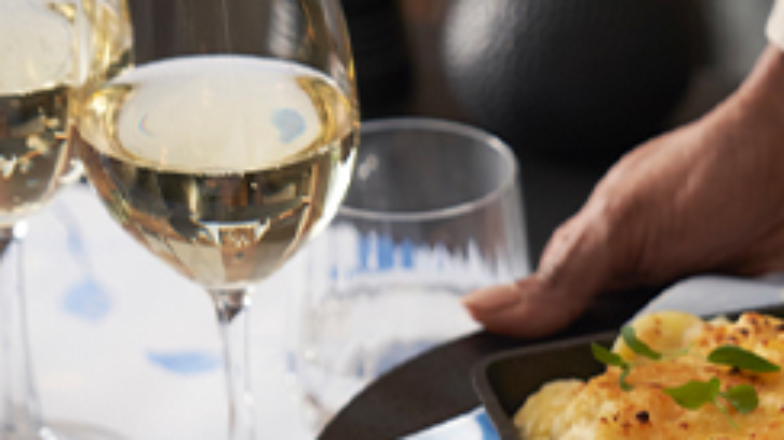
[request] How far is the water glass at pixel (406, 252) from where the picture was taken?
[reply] 35.8 in from the camera.
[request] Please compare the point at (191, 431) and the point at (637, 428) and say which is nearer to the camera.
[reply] The point at (637, 428) is in front.
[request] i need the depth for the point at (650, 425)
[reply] It's 32.0 in away.
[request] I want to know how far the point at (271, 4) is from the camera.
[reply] I'd estimate 30.9 in.
